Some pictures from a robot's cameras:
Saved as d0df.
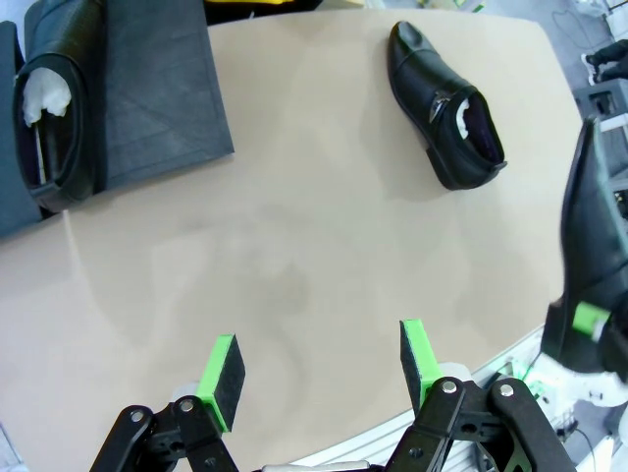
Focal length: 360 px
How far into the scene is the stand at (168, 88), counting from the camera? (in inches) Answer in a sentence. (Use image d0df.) Along the camera's viewing axis, the stand at (168, 88) is 12.9 inches out.
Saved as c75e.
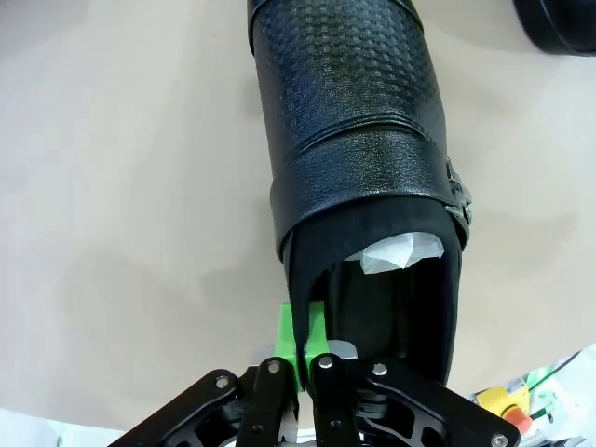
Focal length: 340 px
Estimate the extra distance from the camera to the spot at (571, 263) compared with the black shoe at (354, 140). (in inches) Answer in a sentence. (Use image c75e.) Seen from the camera, the spot at (571, 263) lies further off than the black shoe at (354, 140) by about 4.4 inches.
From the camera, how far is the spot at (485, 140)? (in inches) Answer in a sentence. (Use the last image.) The range from the camera to the spot at (485, 140) is 7.3 inches.
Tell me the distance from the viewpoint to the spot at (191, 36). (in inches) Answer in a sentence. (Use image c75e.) Relative to the camera, the spot at (191, 36) sits at a depth of 6.4 inches.
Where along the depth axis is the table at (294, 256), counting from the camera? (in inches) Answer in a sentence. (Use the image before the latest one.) From where the picture was taken, the table at (294, 256) is about 17.3 inches away.
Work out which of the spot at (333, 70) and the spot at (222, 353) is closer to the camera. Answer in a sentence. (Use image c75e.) Of the two, the spot at (333, 70) and the spot at (222, 353), the one nearest the camera is the spot at (333, 70).
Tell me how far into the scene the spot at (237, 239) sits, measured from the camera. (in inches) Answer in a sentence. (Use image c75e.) Relative to the camera, the spot at (237, 239) sits at a depth of 7.8 inches.
